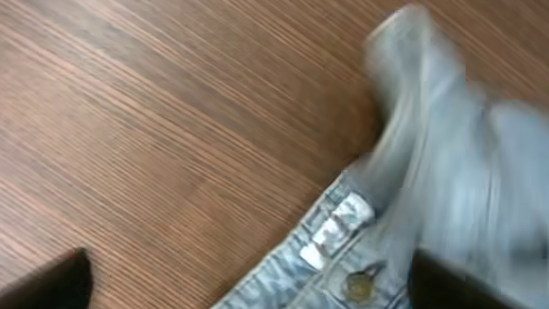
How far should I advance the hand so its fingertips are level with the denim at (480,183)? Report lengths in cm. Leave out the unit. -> 11.4
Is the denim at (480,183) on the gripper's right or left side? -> right
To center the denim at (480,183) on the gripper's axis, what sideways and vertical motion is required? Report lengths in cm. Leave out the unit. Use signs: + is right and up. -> 13.9, -4.8
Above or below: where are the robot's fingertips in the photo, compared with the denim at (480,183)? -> below
